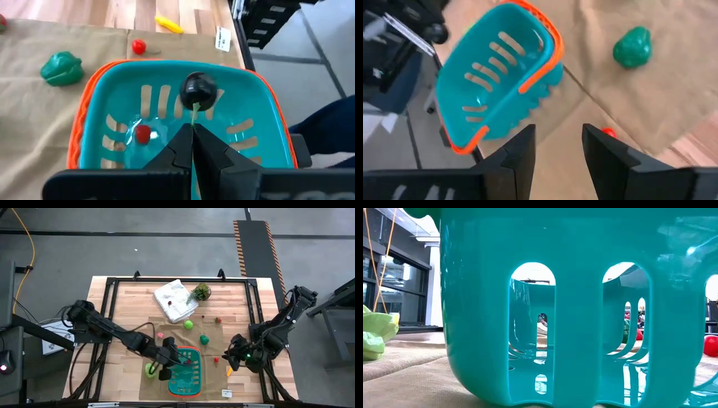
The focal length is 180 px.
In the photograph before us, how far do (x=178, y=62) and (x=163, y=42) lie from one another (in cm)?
16.3

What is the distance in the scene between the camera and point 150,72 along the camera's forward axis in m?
0.22

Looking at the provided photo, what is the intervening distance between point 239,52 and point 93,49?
0.946 feet

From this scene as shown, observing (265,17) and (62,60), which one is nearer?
(62,60)

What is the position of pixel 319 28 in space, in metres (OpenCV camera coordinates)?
(1.620, -0.836, 2.040)

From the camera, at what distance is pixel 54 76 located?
0.838ft

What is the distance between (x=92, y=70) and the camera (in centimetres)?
29.8

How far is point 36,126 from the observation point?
0.806ft

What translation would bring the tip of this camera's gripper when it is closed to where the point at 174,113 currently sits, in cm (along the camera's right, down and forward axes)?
(-1.6, 0.0, 17.7)

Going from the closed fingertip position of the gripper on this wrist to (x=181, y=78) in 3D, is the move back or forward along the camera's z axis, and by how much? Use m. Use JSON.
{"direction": "forward", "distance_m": 0.123}

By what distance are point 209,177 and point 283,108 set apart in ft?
5.24

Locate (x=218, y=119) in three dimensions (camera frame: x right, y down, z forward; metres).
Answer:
(0.065, 0.030, 0.296)

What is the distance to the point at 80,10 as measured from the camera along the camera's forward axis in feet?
1.16

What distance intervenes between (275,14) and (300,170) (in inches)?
24.82

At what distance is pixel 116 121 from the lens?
0.26 m

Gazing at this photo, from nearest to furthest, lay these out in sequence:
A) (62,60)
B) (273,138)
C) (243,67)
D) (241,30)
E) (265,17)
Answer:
(273,138) < (62,60) < (243,67) < (241,30) < (265,17)

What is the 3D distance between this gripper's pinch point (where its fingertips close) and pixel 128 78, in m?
0.13

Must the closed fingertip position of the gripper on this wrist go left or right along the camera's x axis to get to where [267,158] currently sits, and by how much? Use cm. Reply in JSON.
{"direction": "right", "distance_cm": 10.3}

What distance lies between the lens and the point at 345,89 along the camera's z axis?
166.7 cm

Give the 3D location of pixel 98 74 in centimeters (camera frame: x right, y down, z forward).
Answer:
(-9.1, -3.1, 20.5)

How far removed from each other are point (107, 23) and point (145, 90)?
19.6 centimetres

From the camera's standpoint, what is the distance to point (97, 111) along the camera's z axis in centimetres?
18.5

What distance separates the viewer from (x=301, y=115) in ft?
4.71

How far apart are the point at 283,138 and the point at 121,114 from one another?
207 millimetres

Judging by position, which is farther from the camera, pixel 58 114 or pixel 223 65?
pixel 223 65

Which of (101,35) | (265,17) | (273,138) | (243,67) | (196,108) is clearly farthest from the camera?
(265,17)

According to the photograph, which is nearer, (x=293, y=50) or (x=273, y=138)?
(x=273, y=138)
